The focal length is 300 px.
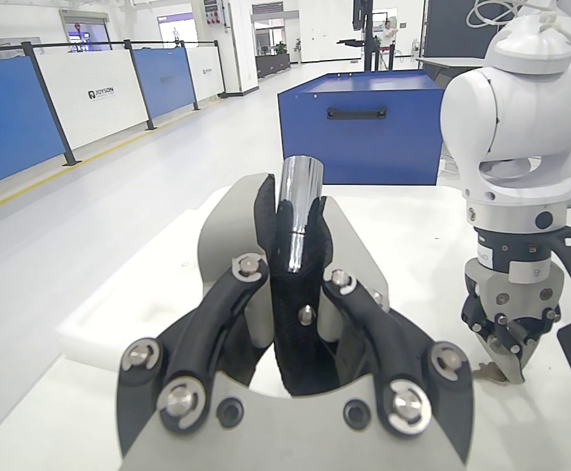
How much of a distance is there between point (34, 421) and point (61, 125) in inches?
143.24

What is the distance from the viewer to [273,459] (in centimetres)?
5.6

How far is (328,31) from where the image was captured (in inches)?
260.80

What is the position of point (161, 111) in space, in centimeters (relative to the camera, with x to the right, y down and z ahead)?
(-190.7, -189.2, 443.4)

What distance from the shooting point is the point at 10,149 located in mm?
2556

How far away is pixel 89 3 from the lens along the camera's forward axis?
5.19 m

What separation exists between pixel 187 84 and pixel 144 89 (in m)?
1.08

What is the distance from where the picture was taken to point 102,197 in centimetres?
232.0

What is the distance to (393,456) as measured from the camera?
0.06m

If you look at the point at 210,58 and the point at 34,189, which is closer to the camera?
the point at 34,189

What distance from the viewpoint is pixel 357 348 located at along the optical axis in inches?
3.27

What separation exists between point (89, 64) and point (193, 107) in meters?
2.31

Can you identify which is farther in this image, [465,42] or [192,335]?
[465,42]

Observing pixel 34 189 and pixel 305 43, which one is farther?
pixel 305 43

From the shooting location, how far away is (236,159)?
2.79 m

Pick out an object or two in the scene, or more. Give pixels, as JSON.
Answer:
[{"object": "silver metal lock cylinder", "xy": [300, 193]}]

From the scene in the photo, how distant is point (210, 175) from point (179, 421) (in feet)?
8.41

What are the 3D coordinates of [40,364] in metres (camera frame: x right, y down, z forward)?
(-0.870, 0.460, 1.086)
